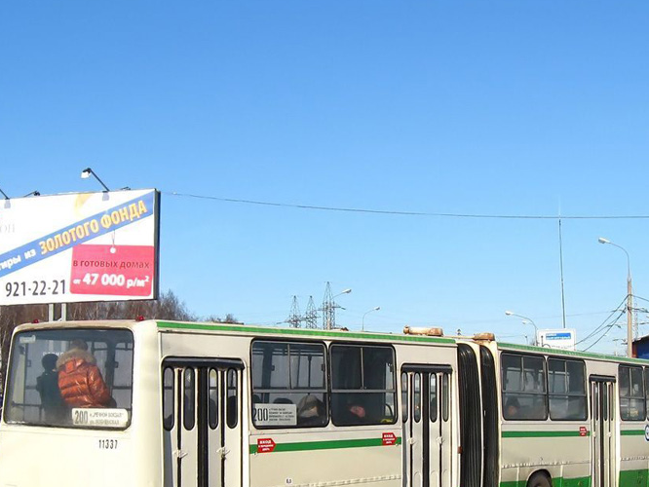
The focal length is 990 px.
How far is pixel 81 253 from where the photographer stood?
1072 inches

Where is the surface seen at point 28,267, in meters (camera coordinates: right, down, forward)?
(-8.13, 0.67, 27.72)

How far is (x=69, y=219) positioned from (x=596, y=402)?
16.1 meters

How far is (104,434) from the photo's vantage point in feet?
31.7

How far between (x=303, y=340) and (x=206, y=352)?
1467mm

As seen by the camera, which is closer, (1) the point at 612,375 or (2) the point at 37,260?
(1) the point at 612,375

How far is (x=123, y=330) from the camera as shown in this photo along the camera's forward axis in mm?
9874

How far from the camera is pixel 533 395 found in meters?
15.0

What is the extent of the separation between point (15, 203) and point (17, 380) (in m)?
18.0

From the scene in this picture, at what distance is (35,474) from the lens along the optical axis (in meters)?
10.2

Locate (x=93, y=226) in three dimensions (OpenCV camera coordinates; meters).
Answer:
(-6.26, -0.45, 27.25)

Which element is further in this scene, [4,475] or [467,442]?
[467,442]

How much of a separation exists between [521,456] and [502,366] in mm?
1410

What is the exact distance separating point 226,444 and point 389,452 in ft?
9.11

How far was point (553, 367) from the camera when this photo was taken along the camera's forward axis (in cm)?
1558

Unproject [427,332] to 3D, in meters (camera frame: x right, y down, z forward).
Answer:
(1.43, 1.24, 13.76)

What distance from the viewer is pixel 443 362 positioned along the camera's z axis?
1326cm

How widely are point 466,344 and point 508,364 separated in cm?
103

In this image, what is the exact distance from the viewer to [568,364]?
1595 cm

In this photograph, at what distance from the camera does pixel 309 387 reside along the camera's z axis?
36.7 ft

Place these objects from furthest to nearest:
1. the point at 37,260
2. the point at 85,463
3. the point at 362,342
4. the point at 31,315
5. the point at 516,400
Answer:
1. the point at 31,315
2. the point at 37,260
3. the point at 516,400
4. the point at 362,342
5. the point at 85,463

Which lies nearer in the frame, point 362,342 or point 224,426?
point 224,426

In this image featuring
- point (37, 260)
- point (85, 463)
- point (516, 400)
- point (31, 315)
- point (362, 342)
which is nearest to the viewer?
point (85, 463)
